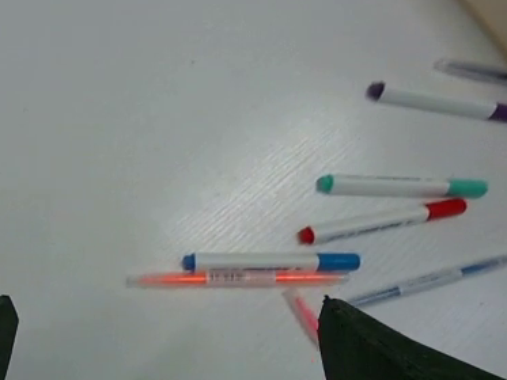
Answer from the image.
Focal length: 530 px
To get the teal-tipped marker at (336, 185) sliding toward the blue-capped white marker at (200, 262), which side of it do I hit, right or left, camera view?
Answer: right
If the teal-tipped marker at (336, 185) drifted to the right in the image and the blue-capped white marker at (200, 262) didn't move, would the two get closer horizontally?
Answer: no
